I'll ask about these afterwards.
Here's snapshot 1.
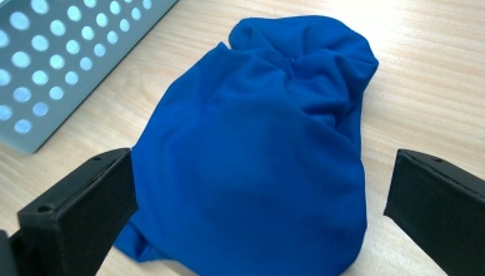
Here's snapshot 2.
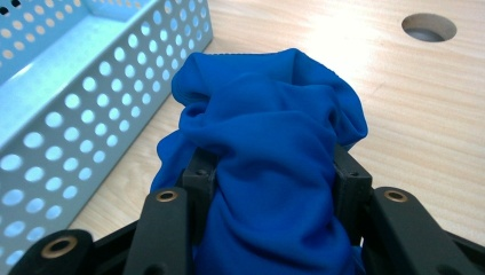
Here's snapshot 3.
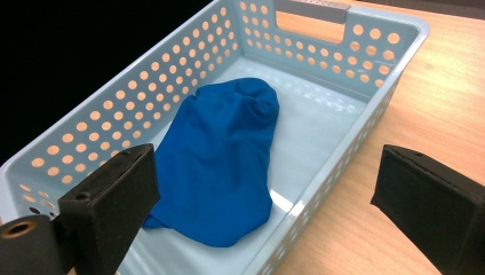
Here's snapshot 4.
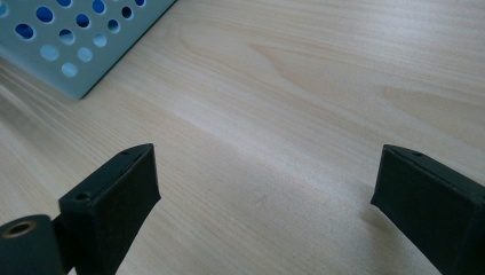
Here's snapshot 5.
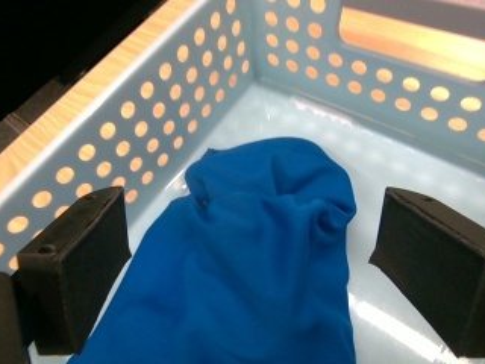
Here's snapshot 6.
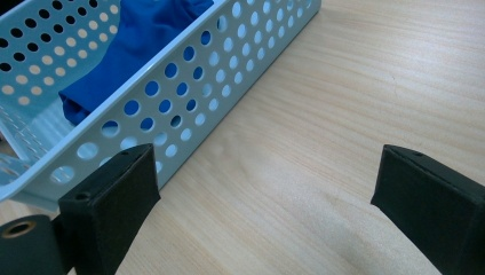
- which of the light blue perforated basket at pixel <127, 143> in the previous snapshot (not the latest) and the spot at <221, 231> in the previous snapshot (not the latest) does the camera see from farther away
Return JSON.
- {"estimate": "light blue perforated basket at pixel <127, 143> in the previous snapshot (not the latest)"}
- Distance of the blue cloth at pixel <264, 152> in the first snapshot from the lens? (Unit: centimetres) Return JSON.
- {"estimate_cm": 12.9}
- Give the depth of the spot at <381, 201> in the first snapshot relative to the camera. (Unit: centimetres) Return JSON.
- {"estimate_cm": 14.7}
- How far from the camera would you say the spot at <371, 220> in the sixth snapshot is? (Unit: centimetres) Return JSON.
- {"estimate_cm": 13.9}
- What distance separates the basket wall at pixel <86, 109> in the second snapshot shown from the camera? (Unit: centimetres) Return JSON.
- {"estimate_cm": 16.0}
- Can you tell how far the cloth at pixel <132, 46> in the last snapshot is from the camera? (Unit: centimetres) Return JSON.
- {"estimate_cm": 20.7}
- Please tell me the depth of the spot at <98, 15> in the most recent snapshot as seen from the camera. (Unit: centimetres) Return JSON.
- {"estimate_cm": 27.0}
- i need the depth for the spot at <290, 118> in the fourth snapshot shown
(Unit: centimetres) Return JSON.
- {"estimate_cm": 13.8}
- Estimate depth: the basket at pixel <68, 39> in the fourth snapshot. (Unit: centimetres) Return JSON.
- {"estimate_cm": 16.3}
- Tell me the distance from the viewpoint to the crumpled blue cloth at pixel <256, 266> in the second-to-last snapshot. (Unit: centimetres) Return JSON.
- {"estimate_cm": 12.8}
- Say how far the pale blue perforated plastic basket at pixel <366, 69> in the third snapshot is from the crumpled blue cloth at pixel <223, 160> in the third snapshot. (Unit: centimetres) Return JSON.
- {"estimate_cm": 15.9}
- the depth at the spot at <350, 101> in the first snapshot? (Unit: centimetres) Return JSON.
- {"estimate_cm": 15.9}
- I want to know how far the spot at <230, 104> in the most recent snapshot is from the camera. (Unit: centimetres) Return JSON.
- {"estimate_cm": 19.9}
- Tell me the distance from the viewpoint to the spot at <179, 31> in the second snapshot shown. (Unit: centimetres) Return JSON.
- {"estimate_cm": 21.9}
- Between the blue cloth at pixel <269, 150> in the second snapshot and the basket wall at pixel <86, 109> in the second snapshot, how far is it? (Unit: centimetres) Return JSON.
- {"estimate_cm": 14.3}
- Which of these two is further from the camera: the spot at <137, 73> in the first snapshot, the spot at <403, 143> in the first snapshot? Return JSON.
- {"estimate": "spot at <137, 73> in the first snapshot"}
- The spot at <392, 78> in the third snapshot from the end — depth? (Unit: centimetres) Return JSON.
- {"estimate_cm": 13.4}
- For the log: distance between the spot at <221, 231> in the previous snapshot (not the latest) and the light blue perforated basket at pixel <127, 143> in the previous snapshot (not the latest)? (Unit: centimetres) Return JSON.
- {"estimate_cm": 7.8}
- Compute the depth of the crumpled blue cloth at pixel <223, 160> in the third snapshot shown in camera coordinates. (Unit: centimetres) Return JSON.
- {"estimate_cm": 19.8}
